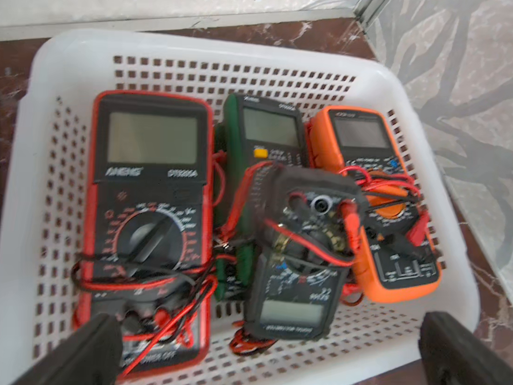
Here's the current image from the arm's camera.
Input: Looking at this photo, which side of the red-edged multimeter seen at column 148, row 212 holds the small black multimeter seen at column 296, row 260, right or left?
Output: right
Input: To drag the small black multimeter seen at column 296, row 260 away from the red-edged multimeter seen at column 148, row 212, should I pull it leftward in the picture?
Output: no
